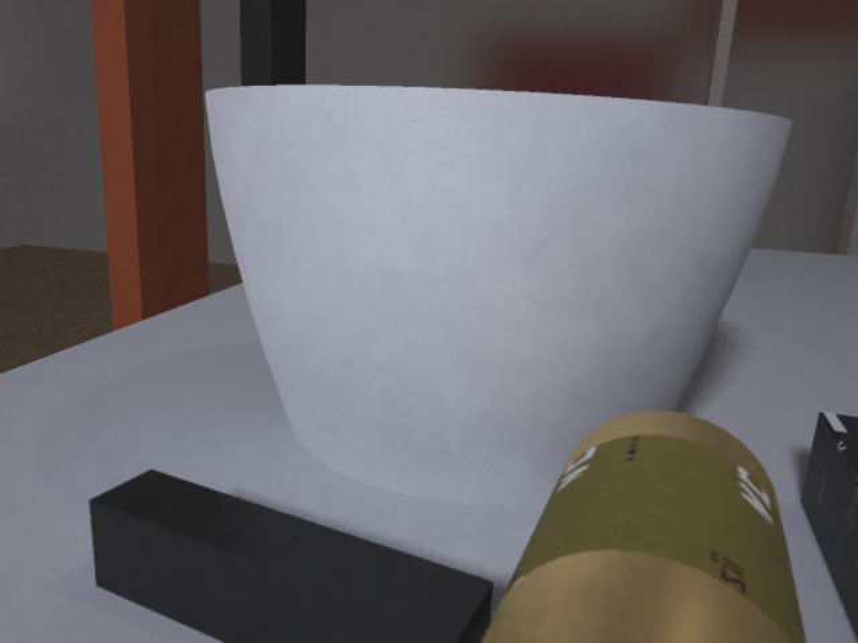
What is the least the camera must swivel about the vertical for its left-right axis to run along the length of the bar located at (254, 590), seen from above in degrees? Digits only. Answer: 25
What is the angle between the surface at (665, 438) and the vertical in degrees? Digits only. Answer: 87
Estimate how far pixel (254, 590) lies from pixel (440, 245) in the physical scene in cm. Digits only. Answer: 8
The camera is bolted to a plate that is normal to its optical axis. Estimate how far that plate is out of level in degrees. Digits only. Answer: 75
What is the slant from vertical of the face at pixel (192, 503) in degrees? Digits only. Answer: 90
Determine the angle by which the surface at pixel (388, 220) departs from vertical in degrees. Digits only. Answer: 9
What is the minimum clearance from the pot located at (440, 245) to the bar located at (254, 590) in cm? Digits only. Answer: 5
